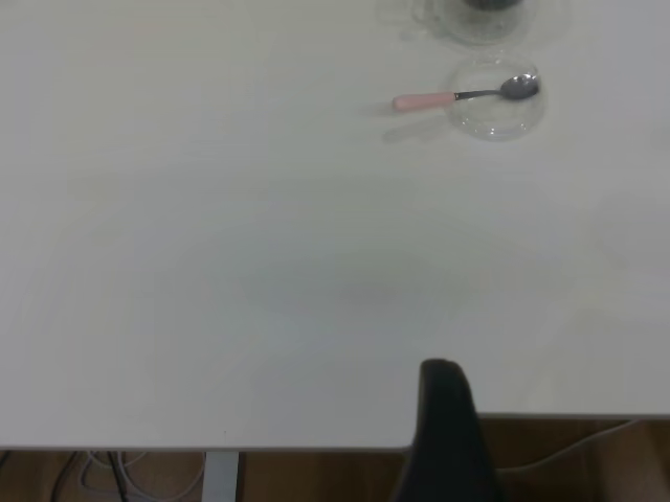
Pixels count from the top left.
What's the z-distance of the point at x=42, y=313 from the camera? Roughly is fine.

I'd say 49 cm.

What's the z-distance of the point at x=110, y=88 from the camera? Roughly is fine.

I'd say 58 cm.

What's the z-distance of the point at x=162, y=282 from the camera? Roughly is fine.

I'd say 50 cm.

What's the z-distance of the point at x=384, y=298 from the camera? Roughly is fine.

I'd say 49 cm.

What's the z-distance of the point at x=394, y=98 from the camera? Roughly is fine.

I'd say 57 cm.

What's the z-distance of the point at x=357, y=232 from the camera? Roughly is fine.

I'd say 51 cm.

